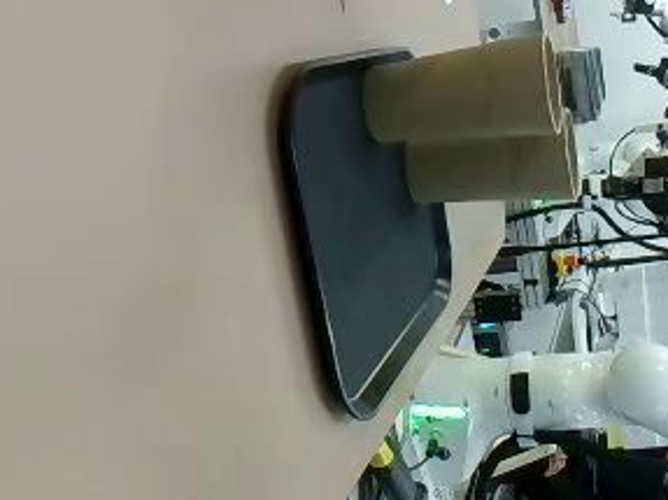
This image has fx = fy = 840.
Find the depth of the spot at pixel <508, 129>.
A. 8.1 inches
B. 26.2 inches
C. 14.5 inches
B
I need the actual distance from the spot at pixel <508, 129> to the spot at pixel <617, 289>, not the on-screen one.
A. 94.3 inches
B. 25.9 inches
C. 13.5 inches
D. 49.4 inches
A
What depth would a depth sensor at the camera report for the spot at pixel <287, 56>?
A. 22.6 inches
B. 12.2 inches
A
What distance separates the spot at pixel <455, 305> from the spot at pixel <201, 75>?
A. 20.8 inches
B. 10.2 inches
A
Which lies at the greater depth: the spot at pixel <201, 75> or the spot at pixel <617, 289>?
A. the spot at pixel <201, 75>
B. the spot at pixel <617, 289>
B
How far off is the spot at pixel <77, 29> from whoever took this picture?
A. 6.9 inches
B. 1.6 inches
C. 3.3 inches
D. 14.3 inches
D
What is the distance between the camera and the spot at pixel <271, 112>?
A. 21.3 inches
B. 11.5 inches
A
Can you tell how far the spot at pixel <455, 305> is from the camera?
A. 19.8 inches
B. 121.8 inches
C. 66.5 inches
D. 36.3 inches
D
